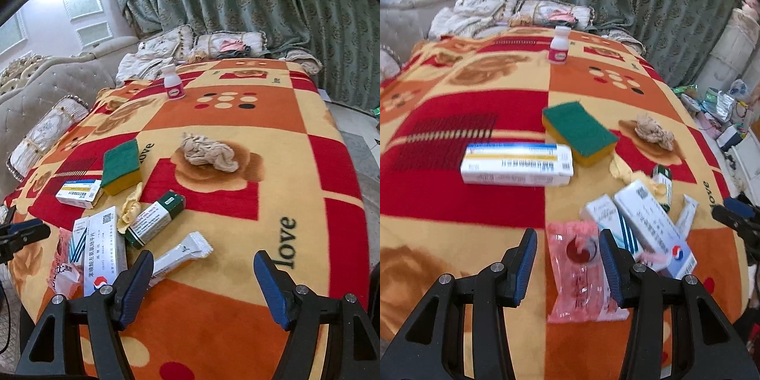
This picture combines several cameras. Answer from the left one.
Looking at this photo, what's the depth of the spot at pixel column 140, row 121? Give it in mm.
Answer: 421 millimetres
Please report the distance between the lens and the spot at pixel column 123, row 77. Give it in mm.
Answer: 1268 millimetres
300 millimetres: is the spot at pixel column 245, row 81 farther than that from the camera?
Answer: yes
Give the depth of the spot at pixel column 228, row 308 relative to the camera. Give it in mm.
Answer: 129 millimetres
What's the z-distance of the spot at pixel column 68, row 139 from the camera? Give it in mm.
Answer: 718 millimetres
